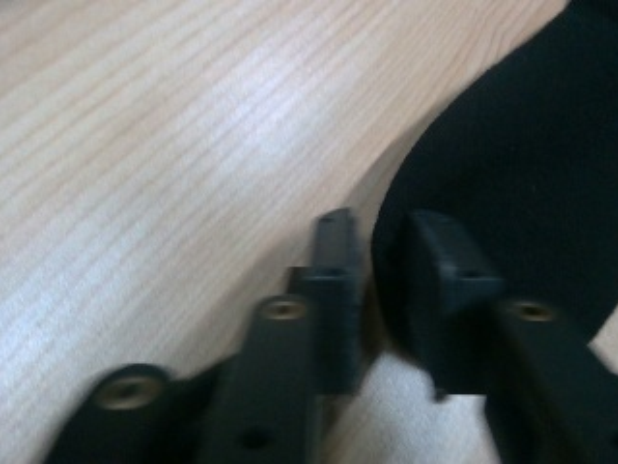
the spot at pixel x=445, y=128 distance to camera:
12 cm.
the sock at x=572, y=174 distance from lens:
12 cm.
the spot at pixel x=109, y=147 depth value:
12 cm.
